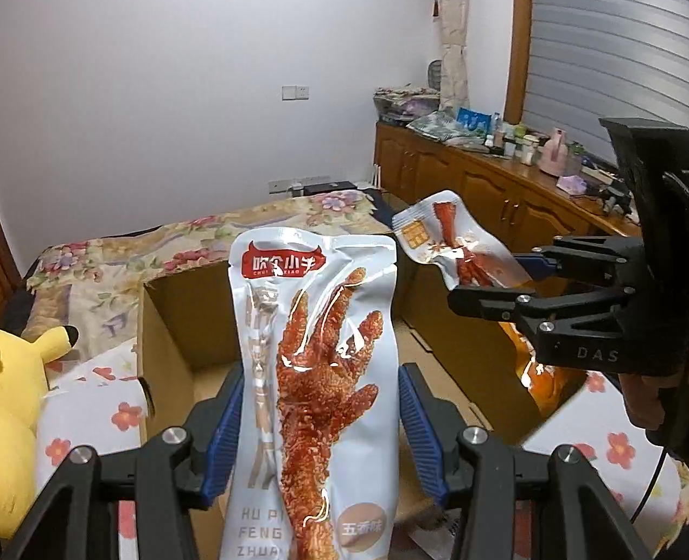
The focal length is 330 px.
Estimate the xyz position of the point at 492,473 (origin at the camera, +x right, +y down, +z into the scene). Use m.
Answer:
(0.034, 0.044, 0.061)

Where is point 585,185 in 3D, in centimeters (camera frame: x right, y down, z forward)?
(106.1, -41.1, 113.8)

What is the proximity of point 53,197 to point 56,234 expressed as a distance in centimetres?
24.1

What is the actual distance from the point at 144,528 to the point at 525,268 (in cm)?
23.4

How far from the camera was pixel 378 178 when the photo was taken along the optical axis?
2.218 m

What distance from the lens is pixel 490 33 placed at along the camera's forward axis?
1410 millimetres

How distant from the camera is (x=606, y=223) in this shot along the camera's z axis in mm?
937

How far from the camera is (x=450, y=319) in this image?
344 mm

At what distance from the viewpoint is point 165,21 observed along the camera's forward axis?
1.121 metres

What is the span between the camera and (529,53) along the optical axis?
51.62 inches

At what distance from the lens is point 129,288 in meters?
0.846

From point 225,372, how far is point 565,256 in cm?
32.5

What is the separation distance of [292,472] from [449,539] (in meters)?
0.207

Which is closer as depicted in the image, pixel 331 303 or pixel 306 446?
pixel 306 446

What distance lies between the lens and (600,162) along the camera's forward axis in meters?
1.189

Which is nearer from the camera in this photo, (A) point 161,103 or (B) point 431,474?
(B) point 431,474

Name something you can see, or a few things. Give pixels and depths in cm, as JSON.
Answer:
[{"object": "pale blue chicken-foot packet", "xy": [313, 390], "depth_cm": 11.6}, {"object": "cardboard box", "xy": [166, 336], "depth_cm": 26.7}, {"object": "cluttered wooden cabinet", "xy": [492, 178], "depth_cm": 138.5}]

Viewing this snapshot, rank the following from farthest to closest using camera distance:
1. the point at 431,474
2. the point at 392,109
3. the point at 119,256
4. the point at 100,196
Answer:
the point at 392,109, the point at 100,196, the point at 119,256, the point at 431,474
